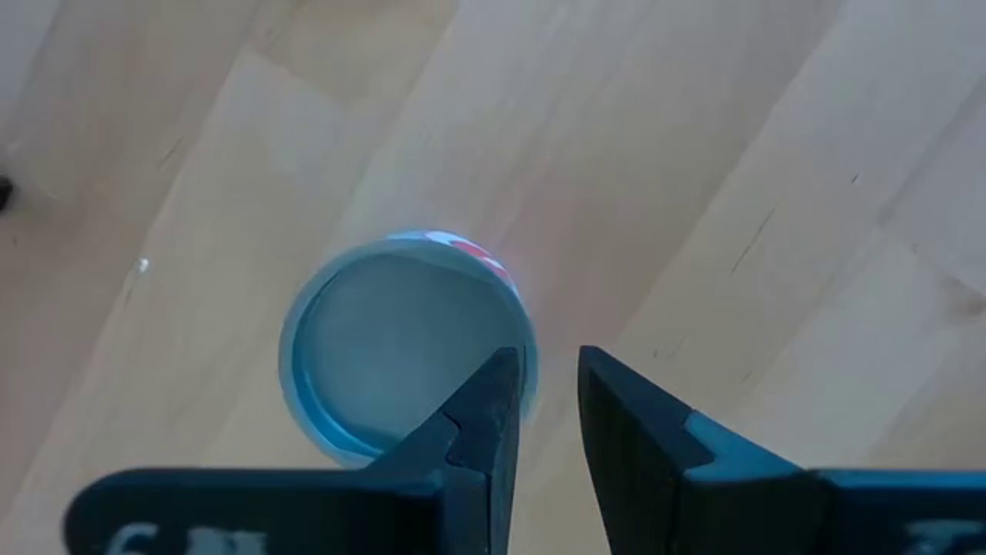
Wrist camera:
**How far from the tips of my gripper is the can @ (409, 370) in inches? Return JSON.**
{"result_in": 1.7}

